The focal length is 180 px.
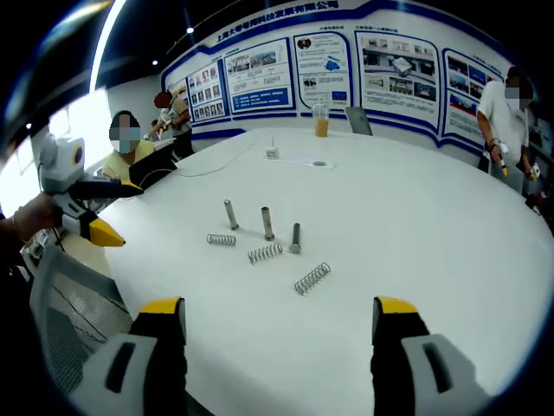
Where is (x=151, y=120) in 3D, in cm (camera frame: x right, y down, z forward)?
(-330.0, -238.4, 332.8)

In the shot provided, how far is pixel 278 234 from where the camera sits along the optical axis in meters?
0.31

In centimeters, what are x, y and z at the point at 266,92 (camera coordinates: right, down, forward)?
(-19.9, -173.3, 217.0)

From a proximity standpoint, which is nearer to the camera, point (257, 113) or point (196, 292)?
point (196, 292)

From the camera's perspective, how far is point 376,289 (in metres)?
0.20

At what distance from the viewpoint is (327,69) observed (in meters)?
1.59

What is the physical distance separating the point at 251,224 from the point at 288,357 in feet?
0.79

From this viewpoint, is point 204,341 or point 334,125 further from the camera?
point 334,125

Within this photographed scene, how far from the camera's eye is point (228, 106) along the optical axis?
2.63m

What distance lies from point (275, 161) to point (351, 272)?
1.519 feet

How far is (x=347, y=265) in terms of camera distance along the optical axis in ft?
0.79

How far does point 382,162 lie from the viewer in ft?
1.79

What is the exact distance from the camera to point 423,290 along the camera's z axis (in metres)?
0.18

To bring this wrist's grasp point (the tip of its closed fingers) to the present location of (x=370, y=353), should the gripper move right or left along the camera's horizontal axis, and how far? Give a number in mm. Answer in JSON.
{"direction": "right", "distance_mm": 92}

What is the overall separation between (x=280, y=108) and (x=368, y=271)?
2537 millimetres

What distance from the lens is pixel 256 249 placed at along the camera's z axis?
0.28 meters

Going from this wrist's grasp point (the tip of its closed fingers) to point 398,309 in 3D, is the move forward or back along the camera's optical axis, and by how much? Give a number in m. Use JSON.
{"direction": "back", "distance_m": 0.070}

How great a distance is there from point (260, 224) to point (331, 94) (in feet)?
7.04

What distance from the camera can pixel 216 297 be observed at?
0.21m

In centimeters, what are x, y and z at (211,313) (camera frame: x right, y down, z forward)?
(-8.7, 12.5, 19.5)

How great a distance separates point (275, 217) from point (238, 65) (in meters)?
2.91

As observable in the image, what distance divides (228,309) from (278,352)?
8.3cm

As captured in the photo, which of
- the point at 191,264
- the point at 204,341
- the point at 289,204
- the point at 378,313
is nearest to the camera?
the point at 378,313

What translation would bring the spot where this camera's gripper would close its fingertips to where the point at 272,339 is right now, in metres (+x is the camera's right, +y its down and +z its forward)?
(-0.013, 0.076, 0.041)

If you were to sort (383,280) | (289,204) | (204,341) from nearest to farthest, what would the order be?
(204,341) < (383,280) < (289,204)

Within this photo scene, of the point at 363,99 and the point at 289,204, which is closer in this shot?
the point at 289,204

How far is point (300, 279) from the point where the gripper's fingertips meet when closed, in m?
0.11
